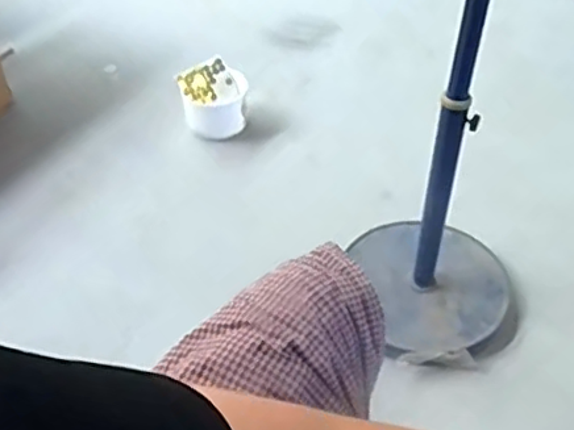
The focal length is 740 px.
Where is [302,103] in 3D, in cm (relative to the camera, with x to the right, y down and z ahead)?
(3.9, -28.0, 186.6)

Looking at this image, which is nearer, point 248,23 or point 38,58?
point 38,58

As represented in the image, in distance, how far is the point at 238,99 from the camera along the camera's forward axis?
1.74 m

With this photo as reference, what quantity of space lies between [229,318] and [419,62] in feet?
4.37

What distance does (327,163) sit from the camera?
1.74 m

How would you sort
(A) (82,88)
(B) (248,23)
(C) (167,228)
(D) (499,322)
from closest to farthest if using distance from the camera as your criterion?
1. (D) (499,322)
2. (C) (167,228)
3. (A) (82,88)
4. (B) (248,23)

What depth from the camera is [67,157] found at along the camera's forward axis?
1.62 metres

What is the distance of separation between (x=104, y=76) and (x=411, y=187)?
0.79 m

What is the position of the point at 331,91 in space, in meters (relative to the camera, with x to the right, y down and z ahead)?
(0.113, -0.313, 1.887)

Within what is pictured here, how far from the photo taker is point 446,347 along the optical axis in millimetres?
1312

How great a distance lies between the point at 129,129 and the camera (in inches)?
68.03

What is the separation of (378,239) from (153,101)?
0.68 meters

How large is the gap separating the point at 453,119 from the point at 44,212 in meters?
0.85

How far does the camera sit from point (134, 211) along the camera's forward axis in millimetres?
1608

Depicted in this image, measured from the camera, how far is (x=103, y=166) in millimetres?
1654

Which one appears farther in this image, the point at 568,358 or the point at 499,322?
the point at 568,358

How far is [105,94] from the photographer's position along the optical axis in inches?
69.97

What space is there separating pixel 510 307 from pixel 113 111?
39.42 inches

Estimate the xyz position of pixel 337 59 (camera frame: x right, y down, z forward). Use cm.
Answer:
(13.7, -41.6, 199.7)

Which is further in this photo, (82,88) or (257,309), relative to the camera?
(82,88)

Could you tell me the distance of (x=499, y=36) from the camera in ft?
5.88

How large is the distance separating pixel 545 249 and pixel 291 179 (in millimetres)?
684

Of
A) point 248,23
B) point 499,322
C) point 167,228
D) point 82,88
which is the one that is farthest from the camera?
point 248,23
